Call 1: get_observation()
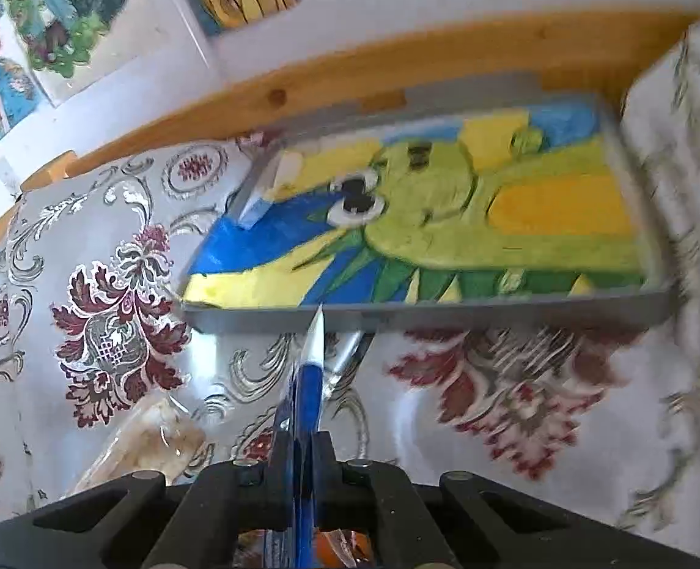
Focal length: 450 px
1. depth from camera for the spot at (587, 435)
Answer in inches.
About 8.6 inches.
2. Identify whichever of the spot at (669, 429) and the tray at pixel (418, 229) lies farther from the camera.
The tray at pixel (418, 229).
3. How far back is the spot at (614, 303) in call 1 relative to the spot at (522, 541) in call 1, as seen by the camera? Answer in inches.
About 6.8 inches.
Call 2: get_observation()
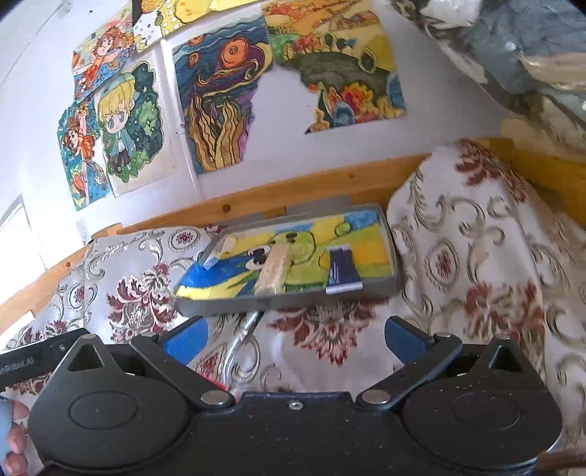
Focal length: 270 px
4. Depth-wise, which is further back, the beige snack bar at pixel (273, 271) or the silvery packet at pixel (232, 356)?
The beige snack bar.
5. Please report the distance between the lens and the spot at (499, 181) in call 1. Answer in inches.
About 14.9 inches.
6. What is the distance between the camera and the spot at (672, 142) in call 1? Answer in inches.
About 10.6 inches.
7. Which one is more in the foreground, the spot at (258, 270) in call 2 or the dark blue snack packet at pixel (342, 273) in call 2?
The dark blue snack packet at pixel (342, 273) in call 2.
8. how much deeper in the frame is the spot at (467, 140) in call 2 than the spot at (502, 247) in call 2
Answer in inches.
About 6.4 inches.
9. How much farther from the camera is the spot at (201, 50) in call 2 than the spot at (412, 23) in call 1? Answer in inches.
2.8 inches.
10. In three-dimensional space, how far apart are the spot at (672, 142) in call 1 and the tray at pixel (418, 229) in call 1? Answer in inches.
About 8.8 inches.
